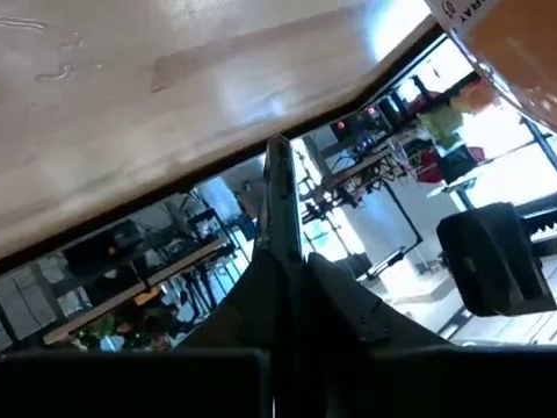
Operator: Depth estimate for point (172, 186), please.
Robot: Point (172, 186) sits about 59.6 cm away.
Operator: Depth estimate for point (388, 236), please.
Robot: Point (388, 236) sits about 368.1 cm away.
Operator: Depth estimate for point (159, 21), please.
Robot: Point (159, 21) sits about 22.9 cm away.
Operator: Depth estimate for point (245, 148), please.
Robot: Point (245, 148) sits about 65.3 cm away.
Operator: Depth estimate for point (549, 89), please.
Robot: Point (549, 89) sits about 11.4 cm away.
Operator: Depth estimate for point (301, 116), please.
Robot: Point (301, 116) sits about 66.6 cm away.
